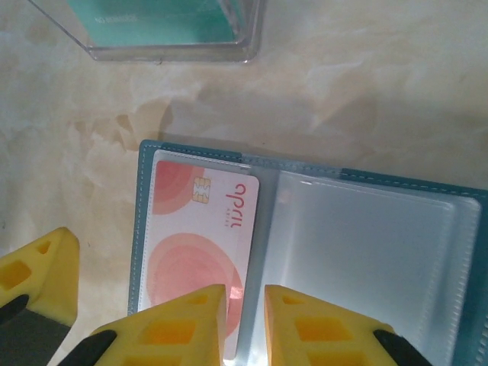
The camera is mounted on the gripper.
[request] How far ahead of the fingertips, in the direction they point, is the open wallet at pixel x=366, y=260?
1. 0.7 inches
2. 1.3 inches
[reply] 1
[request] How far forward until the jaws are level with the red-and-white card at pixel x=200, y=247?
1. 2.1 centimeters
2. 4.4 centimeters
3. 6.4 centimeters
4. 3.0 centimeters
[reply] 2
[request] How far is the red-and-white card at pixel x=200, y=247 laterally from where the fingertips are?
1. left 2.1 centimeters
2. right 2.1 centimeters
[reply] 1
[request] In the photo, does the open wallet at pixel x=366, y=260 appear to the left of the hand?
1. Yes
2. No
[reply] 2
